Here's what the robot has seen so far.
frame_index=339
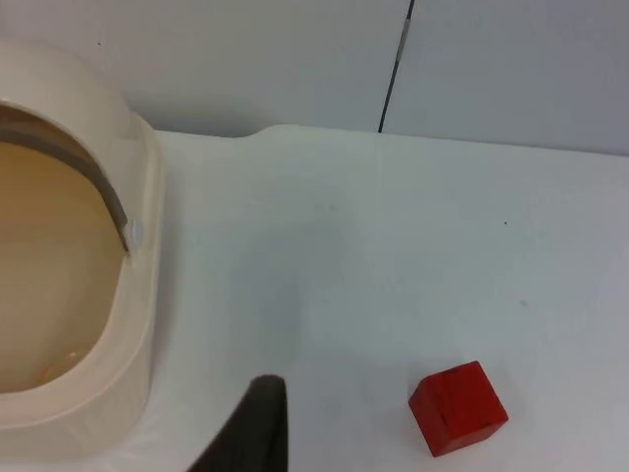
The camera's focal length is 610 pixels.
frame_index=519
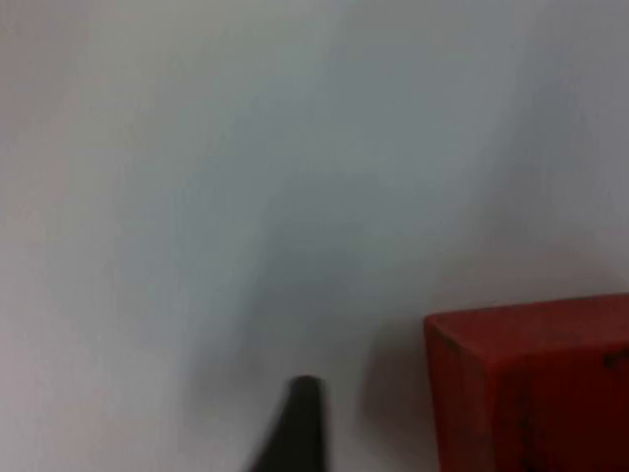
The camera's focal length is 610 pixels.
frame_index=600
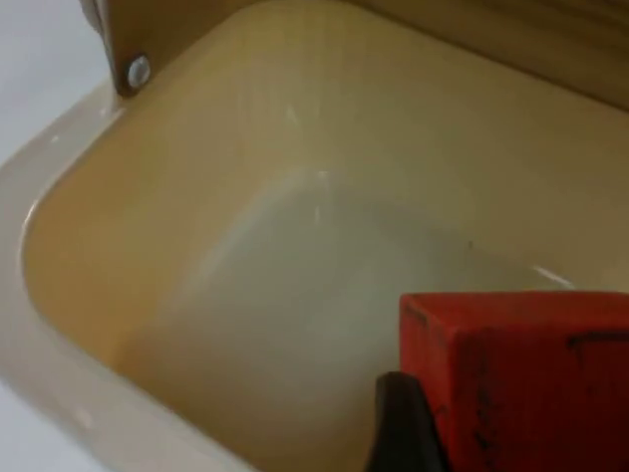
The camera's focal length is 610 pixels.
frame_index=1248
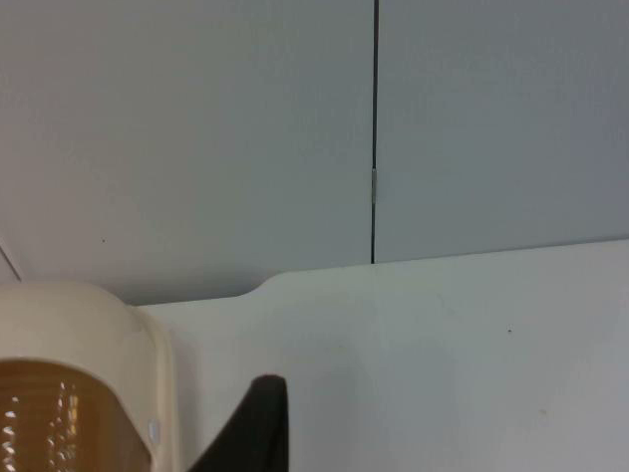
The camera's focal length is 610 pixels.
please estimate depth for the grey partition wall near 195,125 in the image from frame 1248 About 408 millimetres
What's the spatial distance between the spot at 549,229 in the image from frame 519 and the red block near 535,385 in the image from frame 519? About 62 millimetres
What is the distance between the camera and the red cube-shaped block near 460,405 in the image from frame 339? About 451 millimetres
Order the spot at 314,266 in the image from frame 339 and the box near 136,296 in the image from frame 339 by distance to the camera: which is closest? The box near 136,296 in the image from frame 339
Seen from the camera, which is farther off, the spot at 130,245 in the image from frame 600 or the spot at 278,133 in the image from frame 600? The spot at 278,133 in the image from frame 600
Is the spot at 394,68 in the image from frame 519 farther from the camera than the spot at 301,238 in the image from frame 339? No
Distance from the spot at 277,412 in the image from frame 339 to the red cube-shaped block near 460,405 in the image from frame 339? About 386 millimetres
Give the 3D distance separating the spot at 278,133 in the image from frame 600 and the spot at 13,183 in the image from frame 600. About 177 millimetres
